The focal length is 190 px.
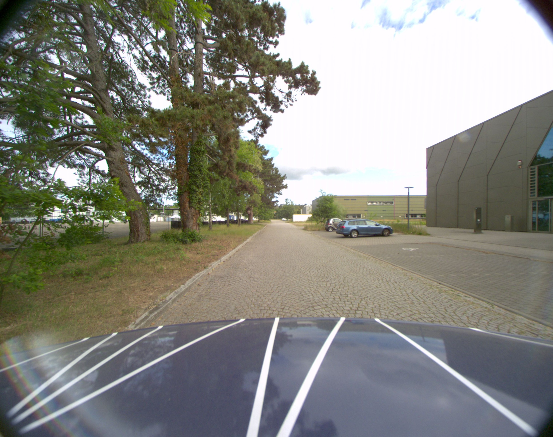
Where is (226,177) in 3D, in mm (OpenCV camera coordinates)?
(-3450, -2905, 12998)

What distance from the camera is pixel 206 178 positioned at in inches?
400

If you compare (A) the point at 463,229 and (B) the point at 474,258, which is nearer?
(B) the point at 474,258

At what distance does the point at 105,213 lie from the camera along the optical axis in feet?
9.99

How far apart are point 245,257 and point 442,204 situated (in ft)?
82.0

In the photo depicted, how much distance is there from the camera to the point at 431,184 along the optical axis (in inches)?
938

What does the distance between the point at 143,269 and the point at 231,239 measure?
7.25 metres

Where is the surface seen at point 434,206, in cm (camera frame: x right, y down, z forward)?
(1888, -172, 2337)

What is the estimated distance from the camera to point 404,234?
17.3 meters

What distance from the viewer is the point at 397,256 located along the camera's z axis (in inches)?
350

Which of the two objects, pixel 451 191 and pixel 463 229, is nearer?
pixel 463 229

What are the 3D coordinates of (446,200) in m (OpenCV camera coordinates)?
(18.92, -2.27, 21.74)

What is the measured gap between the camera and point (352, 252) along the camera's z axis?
10.4 metres

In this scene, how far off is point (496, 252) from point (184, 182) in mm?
15047

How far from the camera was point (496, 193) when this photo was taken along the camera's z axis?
16.8 metres

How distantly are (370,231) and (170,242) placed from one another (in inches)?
547

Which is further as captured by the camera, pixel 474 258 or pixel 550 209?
pixel 550 209

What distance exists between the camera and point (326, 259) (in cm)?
798

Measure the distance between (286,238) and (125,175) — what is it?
1113 cm

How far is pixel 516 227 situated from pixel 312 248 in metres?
17.5

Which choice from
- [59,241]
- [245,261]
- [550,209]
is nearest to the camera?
[59,241]

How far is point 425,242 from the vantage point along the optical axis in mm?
12717

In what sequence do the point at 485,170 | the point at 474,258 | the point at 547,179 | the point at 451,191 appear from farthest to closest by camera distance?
the point at 547,179, the point at 451,191, the point at 485,170, the point at 474,258
